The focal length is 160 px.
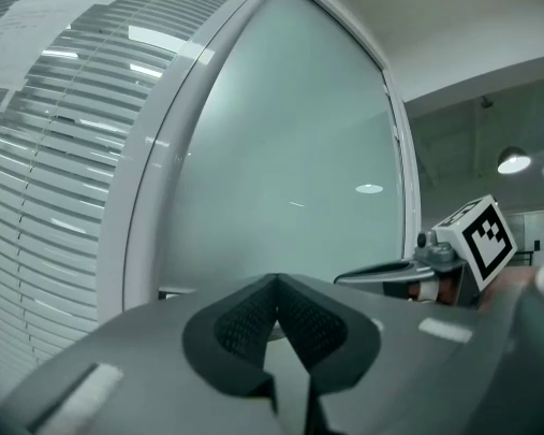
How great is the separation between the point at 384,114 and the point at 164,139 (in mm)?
876

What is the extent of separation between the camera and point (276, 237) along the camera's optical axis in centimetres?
27.8

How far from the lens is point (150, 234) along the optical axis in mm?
155

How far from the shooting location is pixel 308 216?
313 mm

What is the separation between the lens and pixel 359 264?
1.341 ft

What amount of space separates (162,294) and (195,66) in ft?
1.06

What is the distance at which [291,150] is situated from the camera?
292mm

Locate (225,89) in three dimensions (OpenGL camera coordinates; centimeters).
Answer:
(-8.3, 21.8, -22.3)

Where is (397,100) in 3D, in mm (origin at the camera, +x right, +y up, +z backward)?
(741, 667, -645)

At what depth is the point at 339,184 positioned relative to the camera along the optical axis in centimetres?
36.3

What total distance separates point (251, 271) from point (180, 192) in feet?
0.52

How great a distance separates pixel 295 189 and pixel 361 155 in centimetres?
29.0

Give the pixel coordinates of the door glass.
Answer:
(289, 172)

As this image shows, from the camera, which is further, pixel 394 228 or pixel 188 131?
pixel 394 228

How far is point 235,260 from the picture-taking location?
24.4 cm

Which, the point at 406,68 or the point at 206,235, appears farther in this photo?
the point at 406,68

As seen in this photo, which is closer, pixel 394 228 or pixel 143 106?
pixel 143 106

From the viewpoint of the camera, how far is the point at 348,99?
1.342 feet
